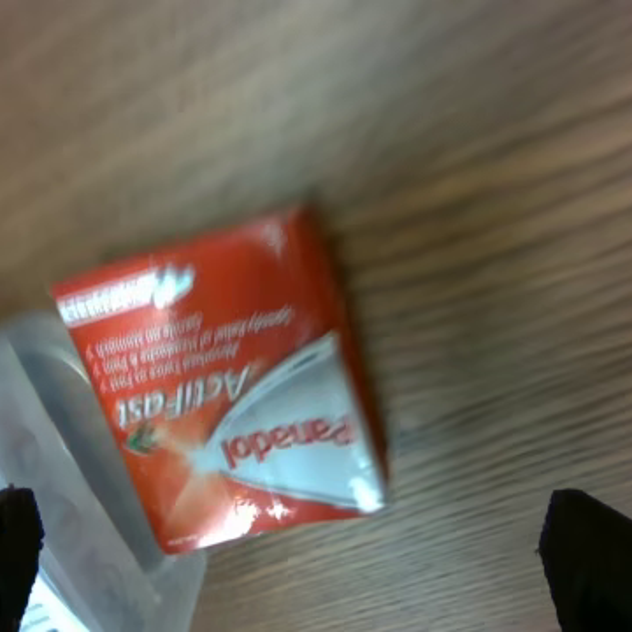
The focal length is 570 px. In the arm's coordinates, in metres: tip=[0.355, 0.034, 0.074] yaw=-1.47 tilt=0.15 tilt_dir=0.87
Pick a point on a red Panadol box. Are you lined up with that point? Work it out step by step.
Red Panadol box: pixel (208, 323)
Going straight down, the gripper lands at: (305, 389)
Offset right in the picture ~ -0.023 m
Offset up in the picture ~ 0.016 m
Picture right, in the arm's axes = (cos(yaw), sin(yaw)) = (cos(-1.47), sin(-1.47)) = (0.101, -0.995)
Picture up, in the arm's axes = (-sin(yaw), cos(yaw)) = (0.995, 0.101)
Move = offset right * picture right + offset up * picture up = -0.023 * (0.101, -0.995) + 0.016 * (0.995, 0.101) = (0.014, 0.025) m
New position = tip + move = (0.355, 0.034) + (0.014, 0.025) = (0.369, 0.059) m
Distance to move = sqrt(0.014**2 + 0.025**2) = 0.029 m
Lined up (within 0.02 m)? 0.029 >= 0.02, so no
